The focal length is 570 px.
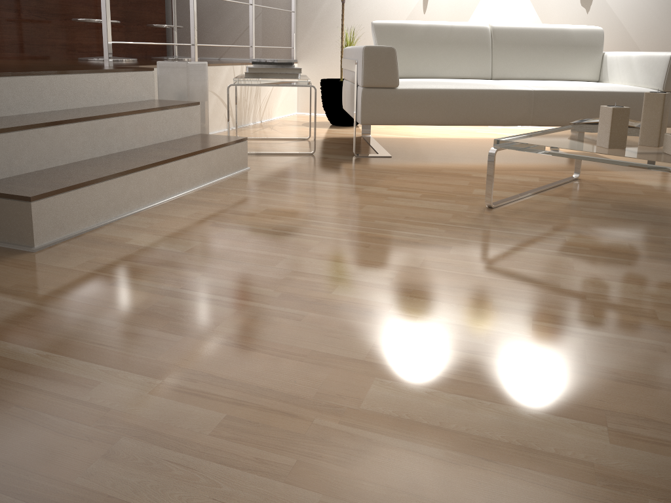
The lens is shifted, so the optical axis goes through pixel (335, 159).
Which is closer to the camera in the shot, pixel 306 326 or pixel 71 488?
pixel 71 488

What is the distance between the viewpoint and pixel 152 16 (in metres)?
5.06

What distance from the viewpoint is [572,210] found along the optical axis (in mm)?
2069

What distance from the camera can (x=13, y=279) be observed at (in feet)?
4.47

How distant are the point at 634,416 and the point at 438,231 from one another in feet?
3.06

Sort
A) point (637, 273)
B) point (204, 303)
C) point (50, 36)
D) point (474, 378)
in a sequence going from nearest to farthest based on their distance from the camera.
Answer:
point (474, 378) → point (204, 303) → point (637, 273) → point (50, 36)

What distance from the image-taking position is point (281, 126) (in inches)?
166

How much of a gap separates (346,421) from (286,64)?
240 cm

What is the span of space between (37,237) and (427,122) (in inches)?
74.1

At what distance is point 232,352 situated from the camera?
1.05 m

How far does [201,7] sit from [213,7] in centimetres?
13

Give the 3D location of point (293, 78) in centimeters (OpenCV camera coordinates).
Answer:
(-22, -43, 305)

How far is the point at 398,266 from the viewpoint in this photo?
1.49 metres

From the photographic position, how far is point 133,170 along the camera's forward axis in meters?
1.91

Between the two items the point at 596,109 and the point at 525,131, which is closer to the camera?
the point at 596,109

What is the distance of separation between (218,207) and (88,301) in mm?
788

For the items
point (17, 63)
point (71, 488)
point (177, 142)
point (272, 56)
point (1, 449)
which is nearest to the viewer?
point (71, 488)

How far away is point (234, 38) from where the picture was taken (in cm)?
513

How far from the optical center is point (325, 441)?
2.69 ft

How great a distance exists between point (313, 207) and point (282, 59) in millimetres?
1243

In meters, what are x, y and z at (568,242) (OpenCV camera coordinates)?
(0.70, 0.25, 1.72)

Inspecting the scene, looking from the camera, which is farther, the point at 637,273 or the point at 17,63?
the point at 17,63

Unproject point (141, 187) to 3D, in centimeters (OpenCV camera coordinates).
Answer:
(-66, 10, 195)
